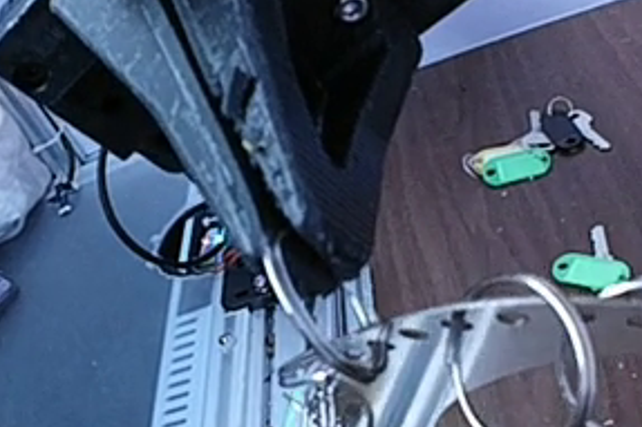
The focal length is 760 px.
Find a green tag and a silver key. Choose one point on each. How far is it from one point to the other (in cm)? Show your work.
Green tag: at (515, 166), depth: about 51.3 cm
Silver key: at (593, 137), depth: about 50.4 cm
Difference in the image plane: about 5.9 cm
Depth difference = 51.3 - 50.4 = 0.9 cm
Distance = sqrt(difference in the image plane^2 + depth difference^2) = sqrt(5.9^2 + 0.9^2) = 6.0 cm
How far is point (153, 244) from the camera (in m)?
0.63
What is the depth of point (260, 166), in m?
0.10
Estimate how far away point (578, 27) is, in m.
0.61
